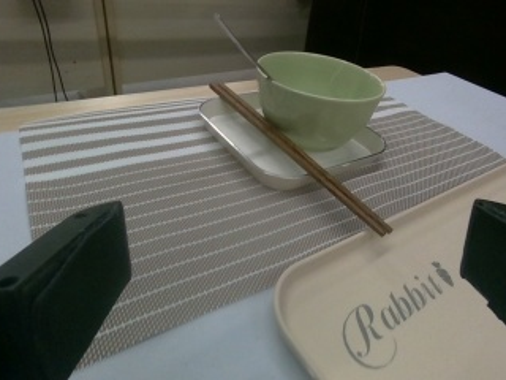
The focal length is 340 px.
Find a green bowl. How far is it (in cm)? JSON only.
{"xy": [320, 97], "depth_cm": 27.0}
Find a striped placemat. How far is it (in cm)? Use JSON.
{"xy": [222, 230], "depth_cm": 23.7}
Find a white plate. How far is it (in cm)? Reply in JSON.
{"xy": [225, 117], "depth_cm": 36.0}
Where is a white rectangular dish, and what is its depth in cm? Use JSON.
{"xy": [383, 315], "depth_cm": 19.7}
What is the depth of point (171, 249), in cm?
21.8
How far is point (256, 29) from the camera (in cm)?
165.4
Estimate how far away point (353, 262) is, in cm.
22.7
